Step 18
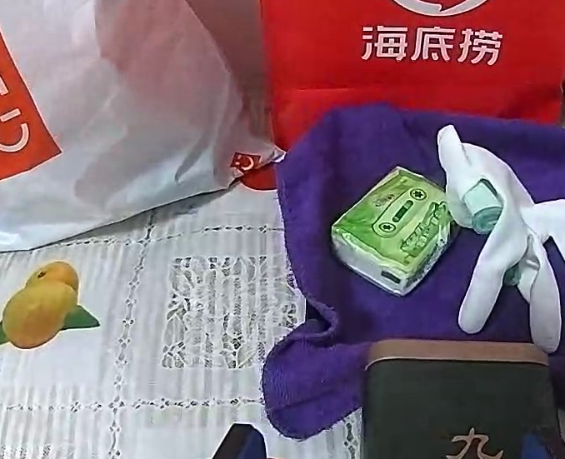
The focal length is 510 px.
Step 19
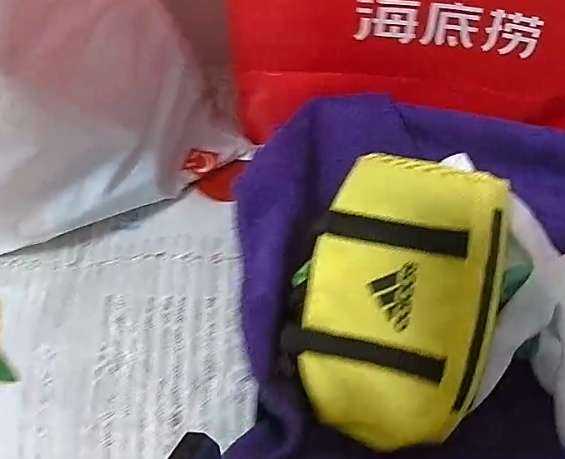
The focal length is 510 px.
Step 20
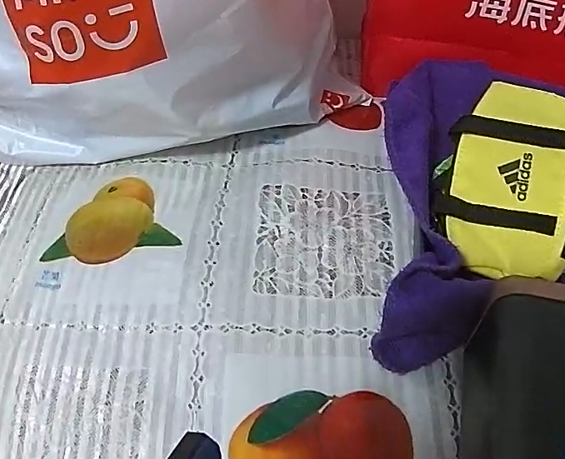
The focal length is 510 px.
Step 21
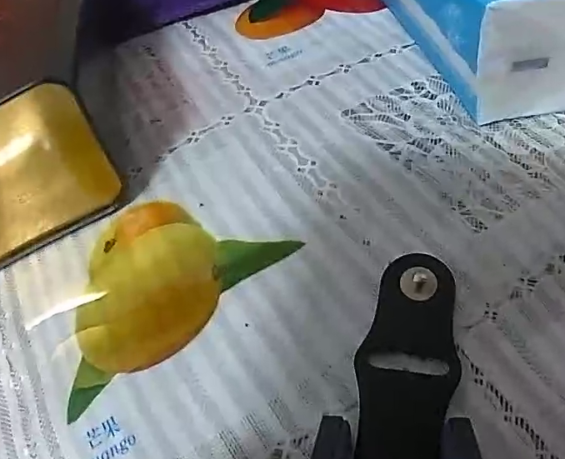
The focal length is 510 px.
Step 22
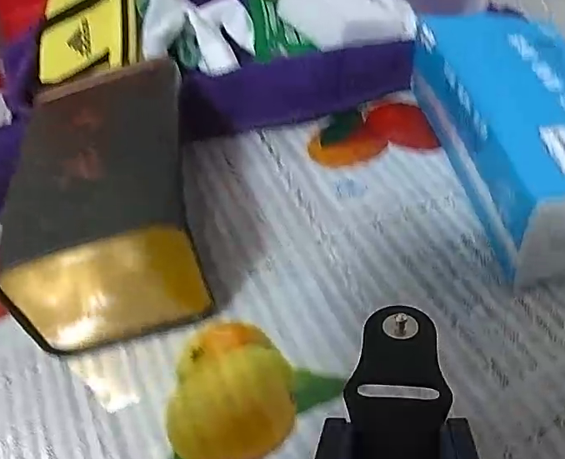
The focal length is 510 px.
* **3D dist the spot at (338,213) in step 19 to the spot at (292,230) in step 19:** 0.040 m
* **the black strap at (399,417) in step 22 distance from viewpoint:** 0.117 m
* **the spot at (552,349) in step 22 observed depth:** 0.183 m
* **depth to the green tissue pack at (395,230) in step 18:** 0.284 m
